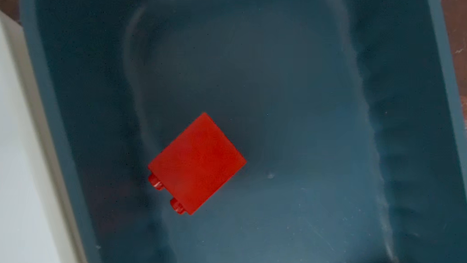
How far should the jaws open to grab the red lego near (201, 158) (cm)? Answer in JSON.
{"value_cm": 3.8}
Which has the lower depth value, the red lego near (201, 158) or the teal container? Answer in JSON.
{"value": "red lego"}
